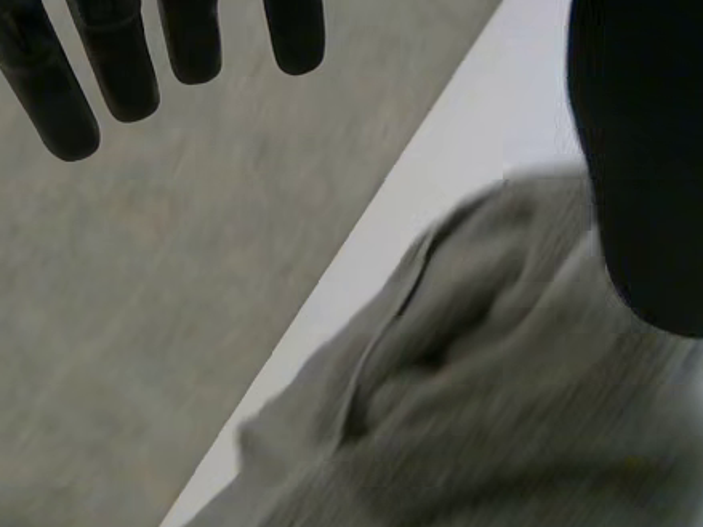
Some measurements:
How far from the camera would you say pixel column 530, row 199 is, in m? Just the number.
0.252
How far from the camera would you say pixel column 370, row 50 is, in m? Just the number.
0.537
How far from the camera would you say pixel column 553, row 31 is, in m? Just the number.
0.427
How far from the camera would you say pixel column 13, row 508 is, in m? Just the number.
0.457
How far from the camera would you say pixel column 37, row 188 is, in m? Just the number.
0.449
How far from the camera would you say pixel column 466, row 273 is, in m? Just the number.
0.264
